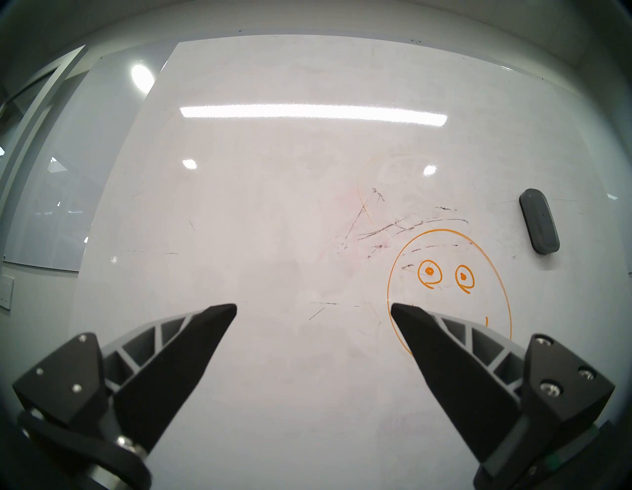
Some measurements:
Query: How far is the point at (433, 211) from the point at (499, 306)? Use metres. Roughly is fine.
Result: The Euclidean distance from the point at (433, 211) to the point at (499, 306) measures 0.19 m.
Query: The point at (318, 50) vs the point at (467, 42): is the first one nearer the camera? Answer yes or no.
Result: Yes
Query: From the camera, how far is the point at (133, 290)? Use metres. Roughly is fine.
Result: The image puts the point at (133, 290) at a depth of 0.33 m.
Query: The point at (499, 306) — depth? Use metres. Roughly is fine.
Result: In camera coordinates, the point at (499, 306) has a depth of 0.34 m.
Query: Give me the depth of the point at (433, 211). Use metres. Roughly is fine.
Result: The z-distance from the camera to the point at (433, 211) is 0.40 m.
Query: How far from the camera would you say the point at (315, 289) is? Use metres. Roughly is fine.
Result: Along the camera's viewing axis, the point at (315, 289) is 0.35 m out.
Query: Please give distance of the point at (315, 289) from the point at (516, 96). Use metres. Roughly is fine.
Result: Measured in 3D, the distance from the point at (315, 289) to the point at (516, 96) is 0.74 m.
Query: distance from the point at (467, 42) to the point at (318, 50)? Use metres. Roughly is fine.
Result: The point at (318, 50) lies at a distance from the point at (467, 42) of about 0.52 m.
